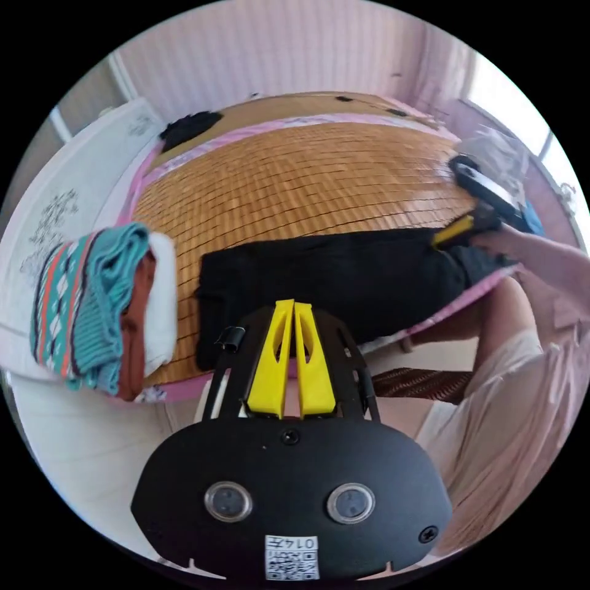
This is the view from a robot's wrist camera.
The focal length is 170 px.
Does the camera see pixel (218, 214) at a greater distance than pixel (273, 383)? Answer yes or no. -> yes
I need to know which of pixel (199, 201) and pixel (270, 396) is farther from the camera. -> pixel (199, 201)
which one closer to camera, pixel (261, 199) or pixel (442, 346)? -> pixel (261, 199)
What's the length of the vector from pixel (270, 396) to pixel (218, 214)? -> roughly 47.9 centimetres
